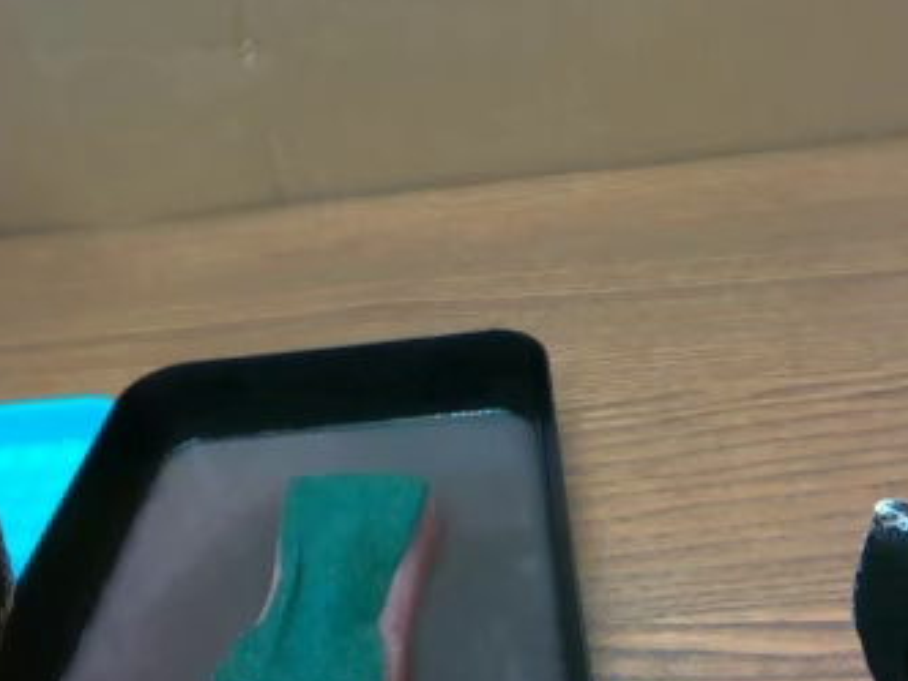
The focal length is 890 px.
Query: Self-check: in my camera frame, up or down to aim at the green sponge at column 310, row 649?
Result: Camera frame says down.
Query: Does reaching the green sponge at column 310, row 649 mean moving the hand left or right?
Result: Left, that's it.
Query: How far in the gripper's pointing direction does the green sponge at column 310, row 649 lie beyond the fingertips, in millimeters?
Result: About 121 millimetres along the axis.
